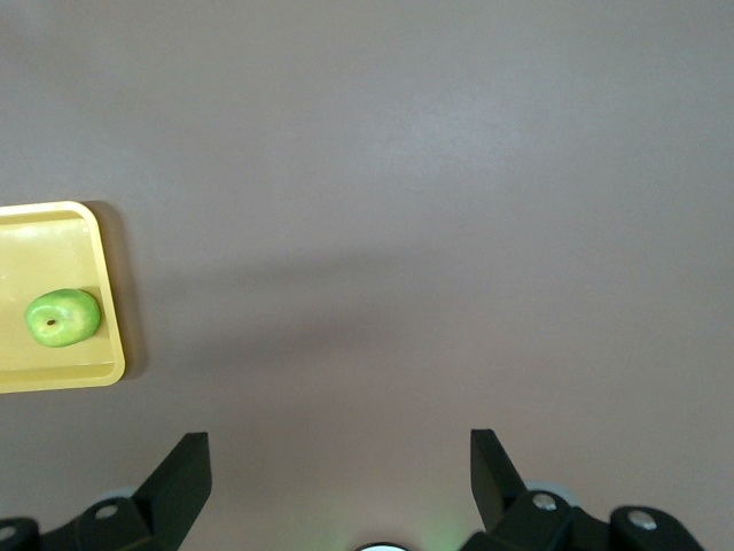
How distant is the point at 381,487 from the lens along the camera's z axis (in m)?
0.680

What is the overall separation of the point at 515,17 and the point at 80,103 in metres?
0.574

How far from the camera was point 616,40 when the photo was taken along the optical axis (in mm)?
544

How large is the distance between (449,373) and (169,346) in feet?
1.346

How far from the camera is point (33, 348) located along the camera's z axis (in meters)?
0.656

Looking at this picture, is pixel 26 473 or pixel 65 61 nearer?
pixel 65 61

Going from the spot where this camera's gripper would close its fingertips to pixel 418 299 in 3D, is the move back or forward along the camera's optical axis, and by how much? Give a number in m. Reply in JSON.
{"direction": "forward", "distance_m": 0.456}

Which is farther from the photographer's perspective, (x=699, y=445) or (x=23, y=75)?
(x=699, y=445)

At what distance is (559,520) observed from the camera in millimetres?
97

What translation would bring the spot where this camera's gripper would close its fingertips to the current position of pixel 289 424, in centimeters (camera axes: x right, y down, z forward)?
(-10.9, 16.1, 50.1)

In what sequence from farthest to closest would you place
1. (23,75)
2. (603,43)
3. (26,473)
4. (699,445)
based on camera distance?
1. (26,473)
2. (699,445)
3. (23,75)
4. (603,43)

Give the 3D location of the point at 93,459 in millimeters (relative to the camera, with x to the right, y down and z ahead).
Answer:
(-435, 287, 692)

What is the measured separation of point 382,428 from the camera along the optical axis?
660mm

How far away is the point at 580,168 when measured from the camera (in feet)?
1.891

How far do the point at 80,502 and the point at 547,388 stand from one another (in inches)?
29.63

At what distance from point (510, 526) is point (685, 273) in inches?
25.34

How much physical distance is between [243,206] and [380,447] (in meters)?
0.404

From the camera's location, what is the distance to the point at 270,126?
582mm

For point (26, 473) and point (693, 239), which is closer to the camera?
point (693, 239)

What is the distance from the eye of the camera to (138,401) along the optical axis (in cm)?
66.8

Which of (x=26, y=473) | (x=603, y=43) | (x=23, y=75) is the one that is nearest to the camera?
(x=603, y=43)

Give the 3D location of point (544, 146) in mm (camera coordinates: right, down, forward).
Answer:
(226, -170, 573)

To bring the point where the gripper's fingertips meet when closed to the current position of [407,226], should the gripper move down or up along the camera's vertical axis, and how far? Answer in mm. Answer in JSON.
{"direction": "up", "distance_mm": 128}

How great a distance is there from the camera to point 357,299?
62.3 centimetres

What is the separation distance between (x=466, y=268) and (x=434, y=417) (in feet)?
0.743

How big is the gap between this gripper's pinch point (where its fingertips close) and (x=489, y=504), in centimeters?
5.9

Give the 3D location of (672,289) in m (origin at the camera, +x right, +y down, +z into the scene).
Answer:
(0.415, 0.017, 0.602)
